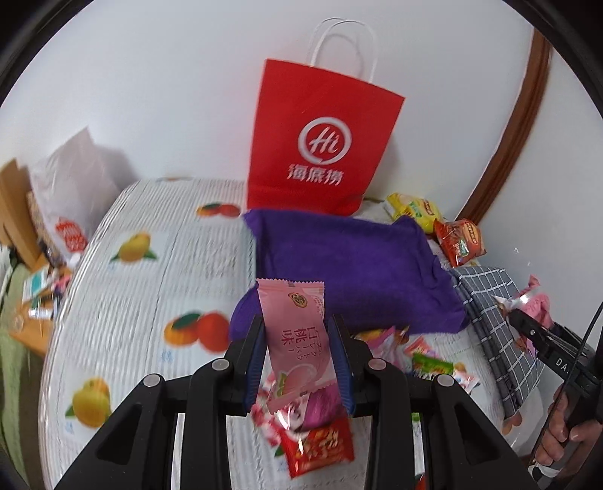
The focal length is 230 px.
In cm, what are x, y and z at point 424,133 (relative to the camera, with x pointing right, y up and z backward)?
(30.5, 30.4, -43.1)

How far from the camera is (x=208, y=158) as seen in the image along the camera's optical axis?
0.43 meters

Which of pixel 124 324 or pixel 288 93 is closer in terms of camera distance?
pixel 124 324

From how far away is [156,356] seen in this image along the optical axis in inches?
8.18

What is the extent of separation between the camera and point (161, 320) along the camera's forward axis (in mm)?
238

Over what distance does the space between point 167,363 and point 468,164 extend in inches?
31.74

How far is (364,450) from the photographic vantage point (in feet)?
0.59

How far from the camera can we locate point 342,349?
0.274ft

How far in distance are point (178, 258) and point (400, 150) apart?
1.697 feet

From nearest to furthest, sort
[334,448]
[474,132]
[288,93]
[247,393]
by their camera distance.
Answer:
[247,393], [334,448], [288,93], [474,132]

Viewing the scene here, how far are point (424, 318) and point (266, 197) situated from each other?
1.068ft

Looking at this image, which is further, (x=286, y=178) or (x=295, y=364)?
(x=286, y=178)

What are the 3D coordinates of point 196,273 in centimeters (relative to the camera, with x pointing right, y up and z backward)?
(-13.7, -1.7, -29.5)

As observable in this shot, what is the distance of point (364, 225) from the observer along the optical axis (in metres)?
0.41

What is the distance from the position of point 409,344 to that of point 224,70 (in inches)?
21.42

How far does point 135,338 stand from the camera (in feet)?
0.70

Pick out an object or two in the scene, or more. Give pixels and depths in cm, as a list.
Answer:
- red paper bag [323,147]: 33.4 cm
- pink peach-flavour sachet [296,335]: 10.8 cm

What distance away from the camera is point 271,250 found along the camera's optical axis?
0.35 m
